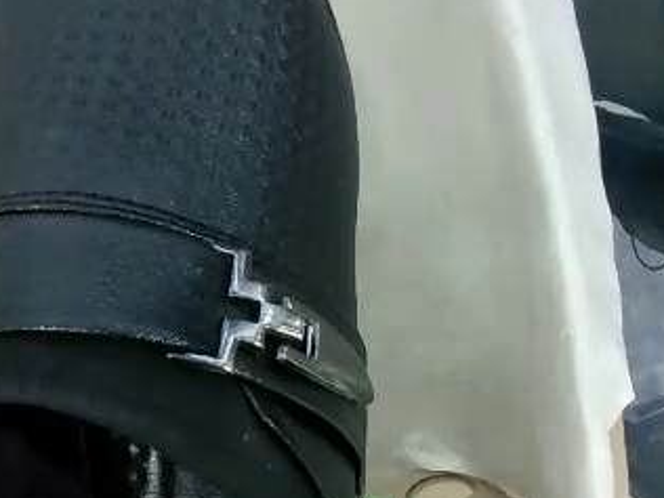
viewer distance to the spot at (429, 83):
24.5 cm.
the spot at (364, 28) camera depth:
28.0 cm.
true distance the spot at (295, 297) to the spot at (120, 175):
3.5 cm.
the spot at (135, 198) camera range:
11.3 cm.
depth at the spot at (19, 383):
9.5 cm.
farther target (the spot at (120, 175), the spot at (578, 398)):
The spot at (578, 398).
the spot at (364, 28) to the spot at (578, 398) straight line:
15.5 cm.
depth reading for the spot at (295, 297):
12.6 cm.
